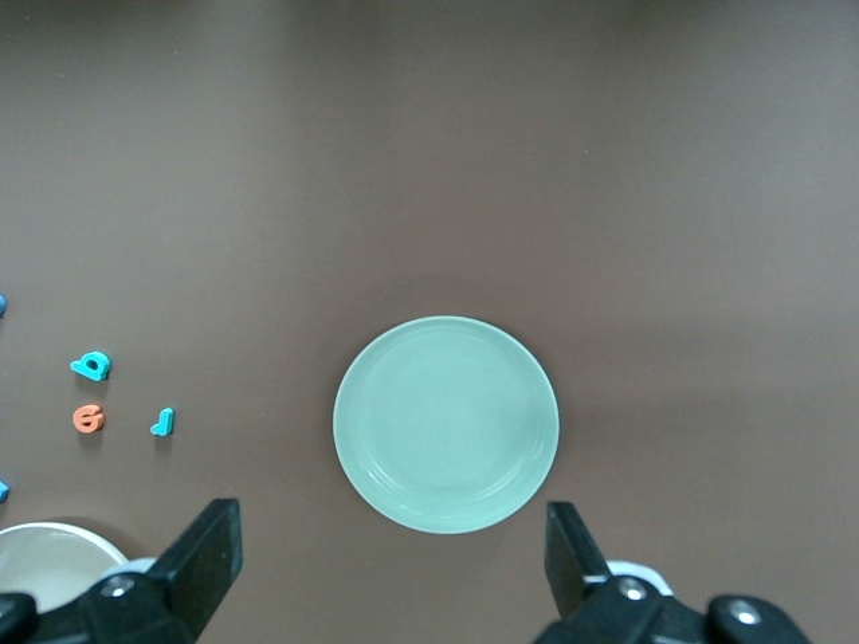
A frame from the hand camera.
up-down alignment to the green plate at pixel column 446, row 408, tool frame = down: 5 cm
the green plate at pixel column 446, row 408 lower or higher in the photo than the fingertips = higher
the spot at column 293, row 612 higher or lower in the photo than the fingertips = lower
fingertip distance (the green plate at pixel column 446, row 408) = 31 cm
